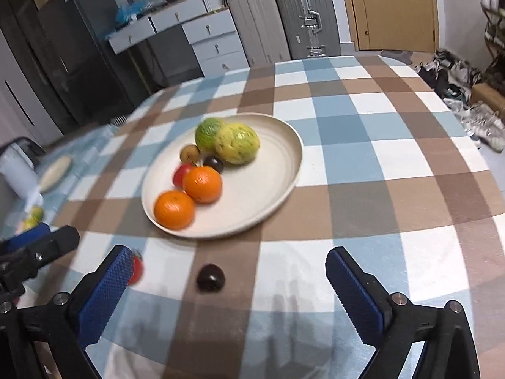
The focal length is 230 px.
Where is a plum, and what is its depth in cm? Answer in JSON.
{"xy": [210, 277], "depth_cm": 18.8}
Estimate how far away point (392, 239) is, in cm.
17.1
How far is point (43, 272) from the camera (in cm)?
28.3
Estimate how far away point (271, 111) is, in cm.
37.6
